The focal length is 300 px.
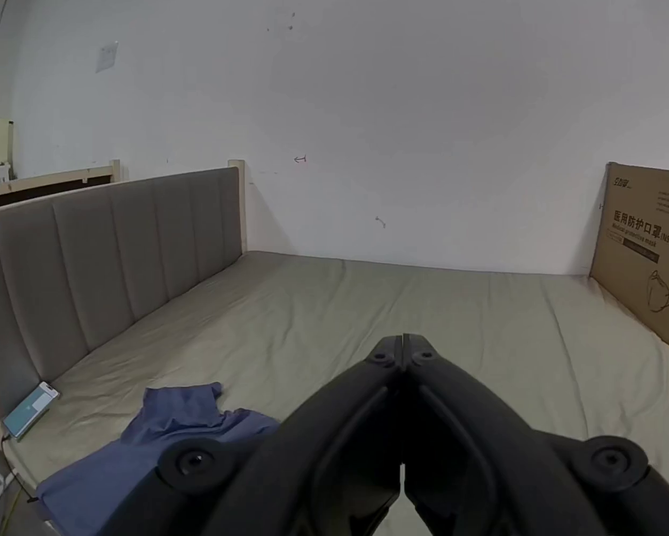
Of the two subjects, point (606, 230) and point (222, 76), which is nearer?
point (606, 230)

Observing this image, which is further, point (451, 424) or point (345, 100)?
point (345, 100)

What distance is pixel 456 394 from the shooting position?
7.4 centimetres

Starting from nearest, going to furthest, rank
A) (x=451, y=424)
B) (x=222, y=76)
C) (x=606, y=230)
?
(x=451, y=424) → (x=606, y=230) → (x=222, y=76)

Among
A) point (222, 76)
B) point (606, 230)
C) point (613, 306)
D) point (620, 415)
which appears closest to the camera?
point (620, 415)

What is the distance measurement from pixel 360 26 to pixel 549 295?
3.934 ft

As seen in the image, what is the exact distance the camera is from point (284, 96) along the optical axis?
1059 millimetres

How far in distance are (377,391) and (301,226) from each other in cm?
117.5

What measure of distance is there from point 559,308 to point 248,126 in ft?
4.378

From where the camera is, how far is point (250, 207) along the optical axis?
1265 millimetres

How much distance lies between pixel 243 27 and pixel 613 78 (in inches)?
61.86

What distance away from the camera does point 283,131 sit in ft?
3.647

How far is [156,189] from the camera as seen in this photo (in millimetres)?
758

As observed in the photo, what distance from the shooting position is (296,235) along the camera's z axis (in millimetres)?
1254

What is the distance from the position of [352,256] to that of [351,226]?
0.123m

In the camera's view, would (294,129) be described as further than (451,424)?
Yes

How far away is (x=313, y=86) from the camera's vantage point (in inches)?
40.01

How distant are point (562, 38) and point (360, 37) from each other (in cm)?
79.7

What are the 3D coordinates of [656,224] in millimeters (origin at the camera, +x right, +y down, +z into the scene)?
(976, -82, 560)

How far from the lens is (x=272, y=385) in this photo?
1.884ft

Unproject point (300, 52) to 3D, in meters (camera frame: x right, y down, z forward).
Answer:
(-0.170, -0.812, 0.977)

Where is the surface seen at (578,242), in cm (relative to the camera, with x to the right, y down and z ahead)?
(97.8, -6.7, 95.6)

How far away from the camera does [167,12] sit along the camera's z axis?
1034 millimetres
